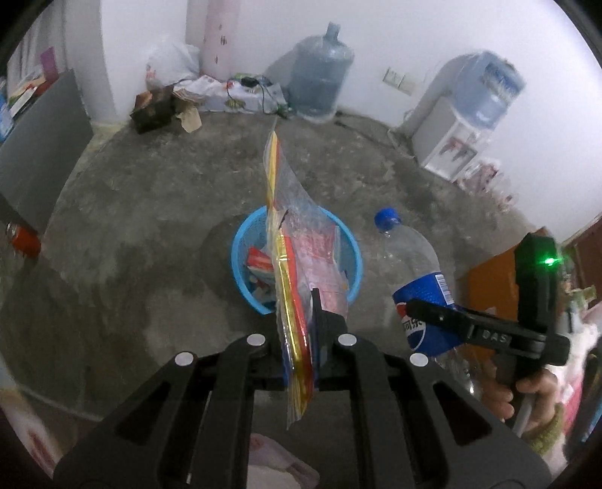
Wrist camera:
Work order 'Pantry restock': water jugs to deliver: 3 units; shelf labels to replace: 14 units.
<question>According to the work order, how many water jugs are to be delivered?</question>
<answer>The work order specifies that 3 units of water jugs are to be delivered.</answer>
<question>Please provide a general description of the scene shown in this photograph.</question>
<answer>The photograph looks down on a room with a bare floor and pale walls, where various household items stand along the edges. A black gripper holds a shiny plastic wrapper above a round container, while a hand at the right holds a second black device near a plastic bottle. Large water jugs can be seen near the wall in the background.</answer>
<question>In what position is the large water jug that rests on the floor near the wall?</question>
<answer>Upright</answer>
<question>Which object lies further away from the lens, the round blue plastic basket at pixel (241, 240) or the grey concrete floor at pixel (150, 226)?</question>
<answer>the grey concrete floor</answer>
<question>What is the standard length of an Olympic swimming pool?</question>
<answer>50 metres</answer>
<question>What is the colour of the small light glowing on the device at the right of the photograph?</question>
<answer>Green</answer>
